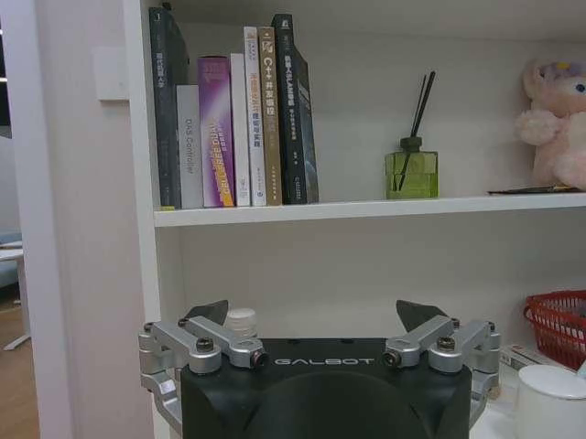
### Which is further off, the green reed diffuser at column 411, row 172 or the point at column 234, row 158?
the green reed diffuser at column 411, row 172

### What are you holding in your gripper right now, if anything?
Nothing, it's empty.

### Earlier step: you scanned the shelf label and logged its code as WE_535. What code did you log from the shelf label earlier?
The shelf label code I logged was WE_535.

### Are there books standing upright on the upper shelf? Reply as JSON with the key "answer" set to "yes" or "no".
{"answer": "yes"}

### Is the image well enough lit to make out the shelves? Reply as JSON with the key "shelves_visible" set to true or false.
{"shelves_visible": true}

